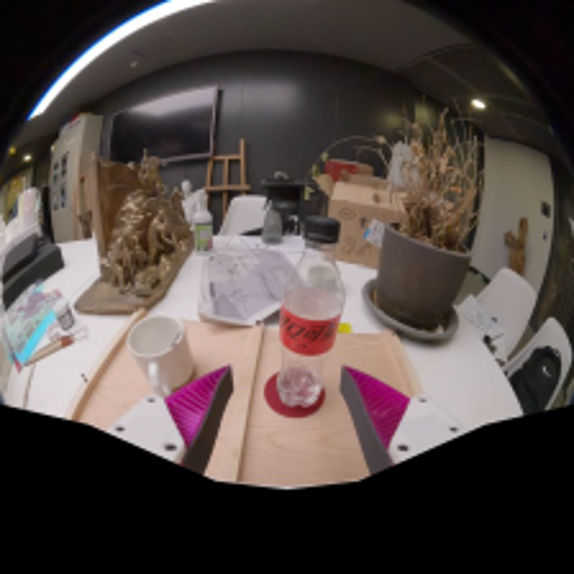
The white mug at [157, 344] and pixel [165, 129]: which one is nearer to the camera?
The white mug at [157, 344]
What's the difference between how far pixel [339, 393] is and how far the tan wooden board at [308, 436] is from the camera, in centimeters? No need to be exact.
Approximately 7 centimetres
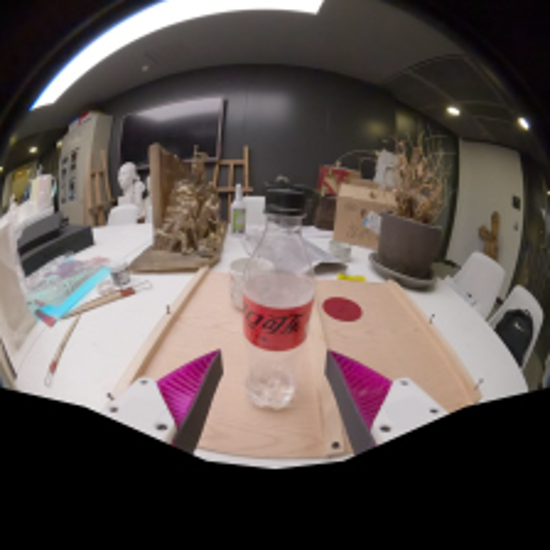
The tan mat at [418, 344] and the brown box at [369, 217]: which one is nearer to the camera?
The tan mat
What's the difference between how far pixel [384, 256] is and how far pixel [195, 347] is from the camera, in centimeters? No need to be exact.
Approximately 31 centimetres
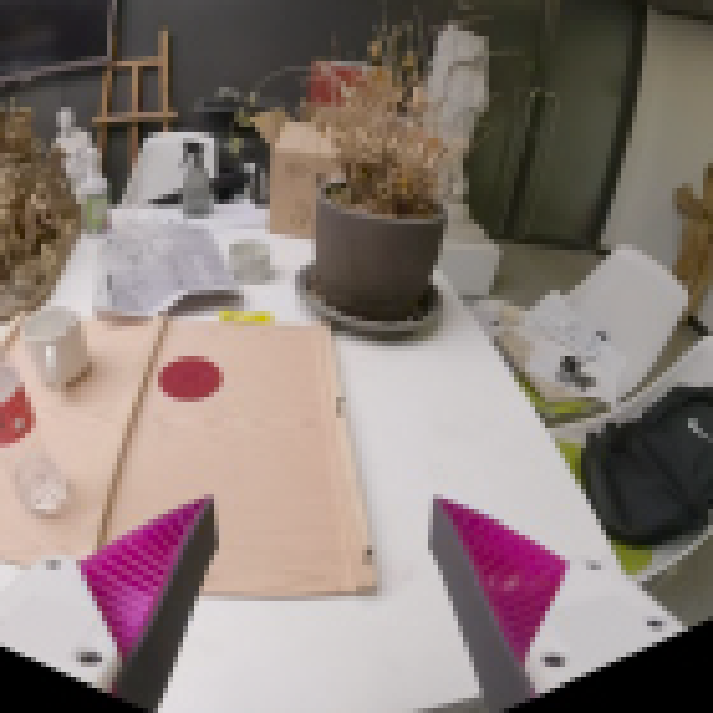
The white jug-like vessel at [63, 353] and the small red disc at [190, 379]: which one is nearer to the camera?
The white jug-like vessel
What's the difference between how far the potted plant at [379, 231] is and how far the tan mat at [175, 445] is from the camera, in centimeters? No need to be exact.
Approximately 15 centimetres
